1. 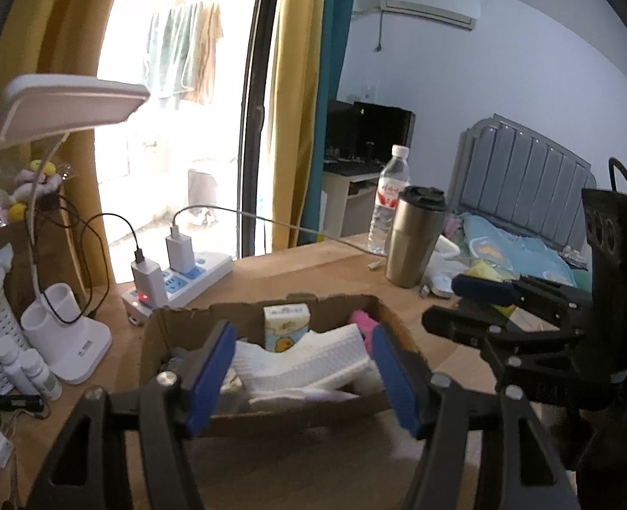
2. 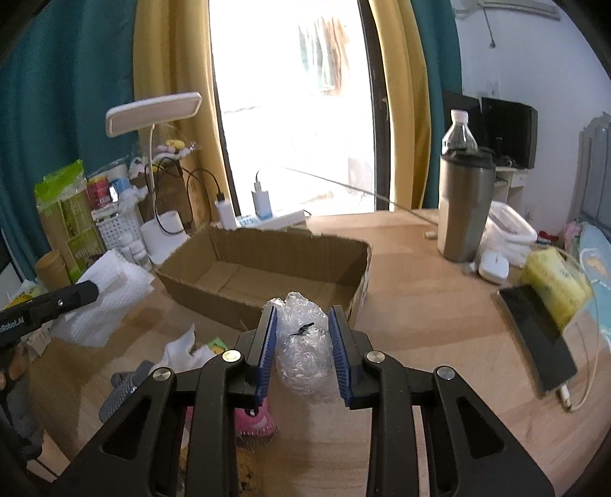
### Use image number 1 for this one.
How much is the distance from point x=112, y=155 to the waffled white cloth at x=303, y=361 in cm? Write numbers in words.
one hundred ninety-four centimetres

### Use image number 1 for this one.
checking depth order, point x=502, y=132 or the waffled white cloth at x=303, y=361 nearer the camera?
the waffled white cloth at x=303, y=361

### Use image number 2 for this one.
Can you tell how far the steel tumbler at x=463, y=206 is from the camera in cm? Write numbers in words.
twenty-six centimetres

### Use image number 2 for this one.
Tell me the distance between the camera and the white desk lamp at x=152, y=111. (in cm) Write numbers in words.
twenty-four centimetres

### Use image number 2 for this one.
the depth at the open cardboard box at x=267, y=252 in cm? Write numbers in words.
thirty-four centimetres

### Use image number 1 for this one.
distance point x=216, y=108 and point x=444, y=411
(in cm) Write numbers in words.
one hundred sixty-nine centimetres

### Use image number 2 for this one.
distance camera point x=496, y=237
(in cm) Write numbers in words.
twenty-eight centimetres

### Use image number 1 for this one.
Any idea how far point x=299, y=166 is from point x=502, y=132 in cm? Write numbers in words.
one hundred seventy-five centimetres

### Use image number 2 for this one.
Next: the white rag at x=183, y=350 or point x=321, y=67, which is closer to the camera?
the white rag at x=183, y=350

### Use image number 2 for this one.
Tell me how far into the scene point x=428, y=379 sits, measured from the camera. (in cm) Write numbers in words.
seven centimetres

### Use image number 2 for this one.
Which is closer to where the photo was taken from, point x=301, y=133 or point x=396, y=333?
point x=396, y=333

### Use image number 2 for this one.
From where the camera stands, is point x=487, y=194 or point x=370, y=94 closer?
point x=487, y=194

